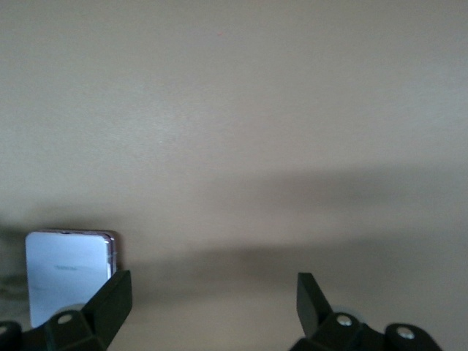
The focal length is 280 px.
1. How far does the hand need to go straight ahead to be even with the phone seen at (x=66, y=273)?
around 74 millimeters
2. How far sideways must you move the gripper to be aligned with the phone seen at (x=66, y=273)?
left 134 millimeters
